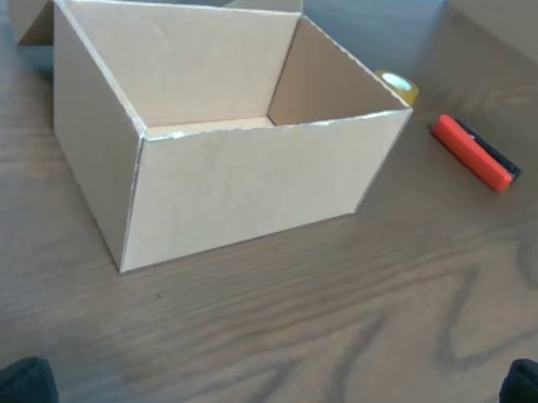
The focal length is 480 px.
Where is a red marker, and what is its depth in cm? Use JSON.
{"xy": [473, 152], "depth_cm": 49.5}
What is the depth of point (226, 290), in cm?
29.5
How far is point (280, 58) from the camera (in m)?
0.398
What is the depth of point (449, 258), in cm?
38.6
